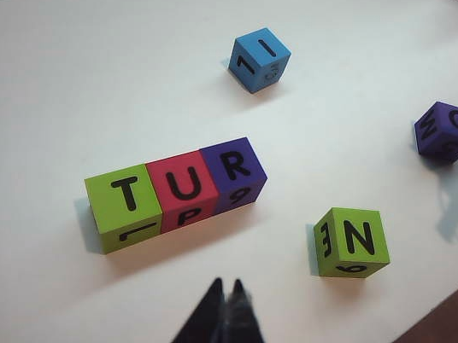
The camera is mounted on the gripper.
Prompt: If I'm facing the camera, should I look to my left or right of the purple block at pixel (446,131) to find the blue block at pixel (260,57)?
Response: right

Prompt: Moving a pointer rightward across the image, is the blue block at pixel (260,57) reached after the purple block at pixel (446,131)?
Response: no

